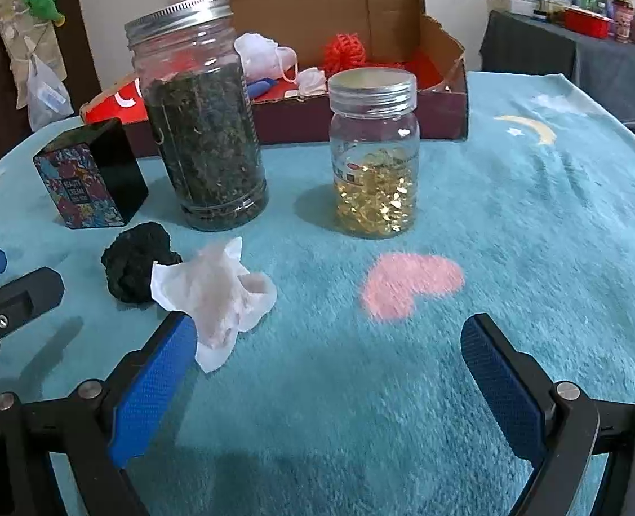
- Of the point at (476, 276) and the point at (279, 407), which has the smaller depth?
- the point at (279, 407)
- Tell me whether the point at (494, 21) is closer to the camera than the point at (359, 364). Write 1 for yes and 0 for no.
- 0
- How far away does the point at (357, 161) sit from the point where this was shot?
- 15.3 centimetres
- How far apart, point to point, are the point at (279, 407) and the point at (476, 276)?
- 10.2 centimetres
